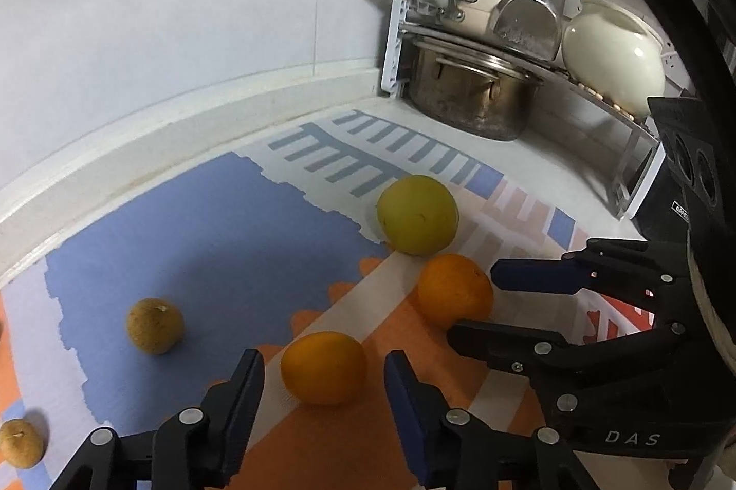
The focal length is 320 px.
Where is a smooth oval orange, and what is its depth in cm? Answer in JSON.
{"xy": [323, 367], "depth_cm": 11.5}
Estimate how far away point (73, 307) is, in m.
0.149
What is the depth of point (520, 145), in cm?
35.8
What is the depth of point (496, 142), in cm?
35.0
